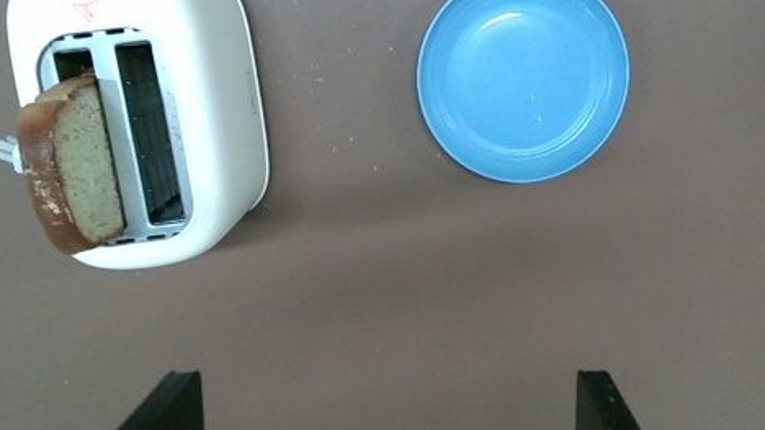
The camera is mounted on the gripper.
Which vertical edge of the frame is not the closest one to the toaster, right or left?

right

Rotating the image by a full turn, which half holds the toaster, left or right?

left

